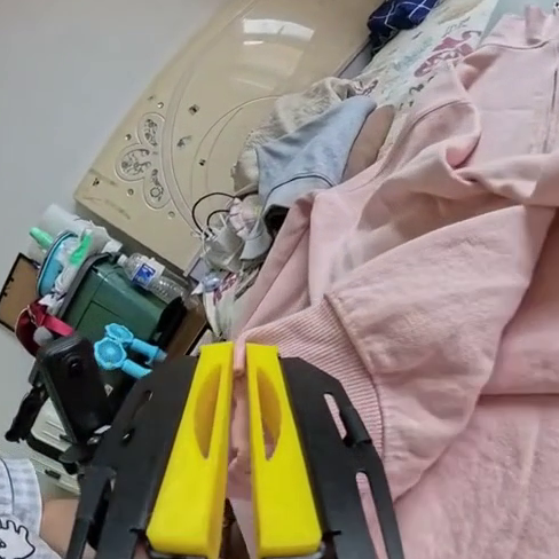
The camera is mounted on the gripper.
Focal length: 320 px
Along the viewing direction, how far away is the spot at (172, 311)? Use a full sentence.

The spot at (172, 311) appears at a camera distance of 130 cm.

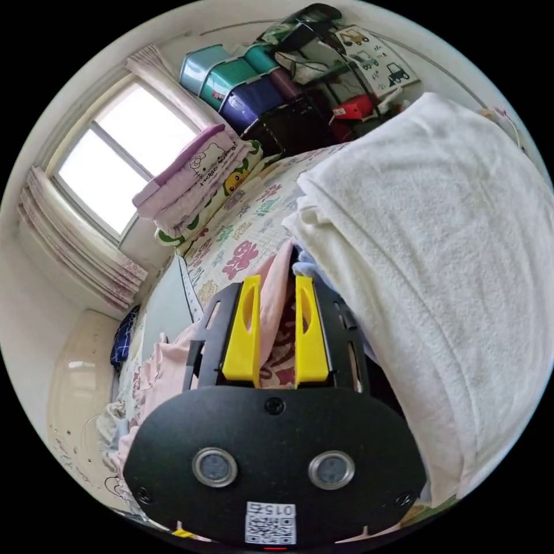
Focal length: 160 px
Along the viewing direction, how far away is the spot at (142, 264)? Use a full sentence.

The spot at (142, 264) appears at a camera distance of 191 cm.

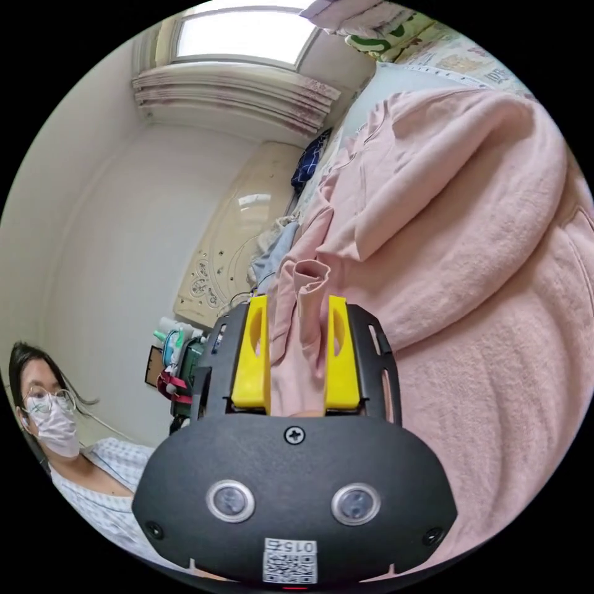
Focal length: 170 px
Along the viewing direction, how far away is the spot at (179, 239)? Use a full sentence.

The spot at (179, 239) appears at a camera distance of 178 cm.

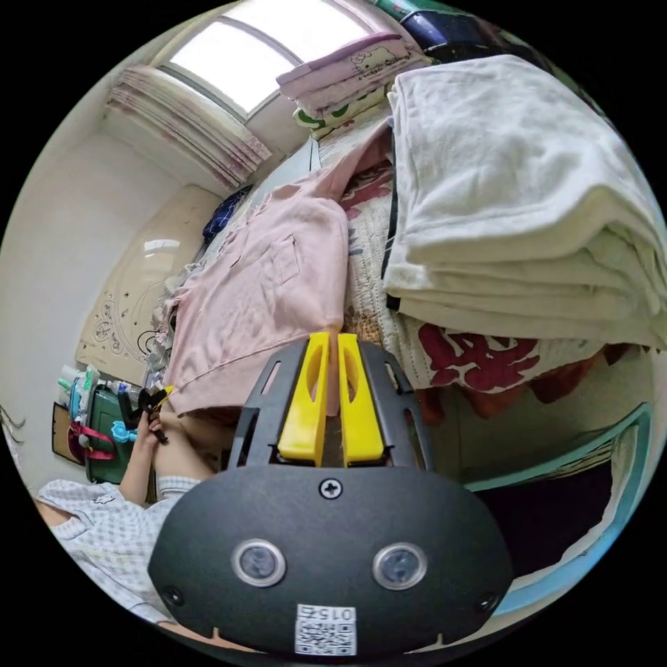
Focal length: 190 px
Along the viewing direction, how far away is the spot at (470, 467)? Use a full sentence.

The spot at (470, 467) appears at a camera distance of 63 cm.

